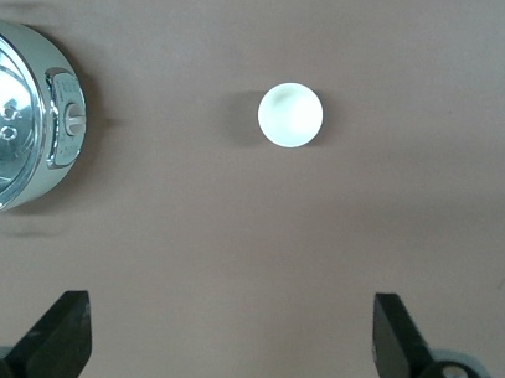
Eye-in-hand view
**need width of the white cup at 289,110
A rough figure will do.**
about 8 cm

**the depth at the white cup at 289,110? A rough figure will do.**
about 59 cm

